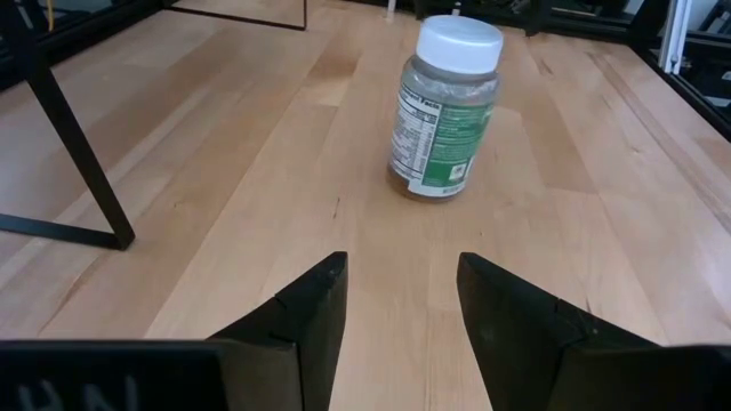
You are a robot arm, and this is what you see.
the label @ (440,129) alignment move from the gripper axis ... right: 3.4 centimeters; up: 2.4 centimeters
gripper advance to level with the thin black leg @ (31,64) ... 5.6 centimeters
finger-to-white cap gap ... 15.0 centimeters
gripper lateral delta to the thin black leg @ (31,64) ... left: 14.1 centimeters
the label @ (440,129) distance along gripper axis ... 13.6 centimeters
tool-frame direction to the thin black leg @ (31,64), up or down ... up
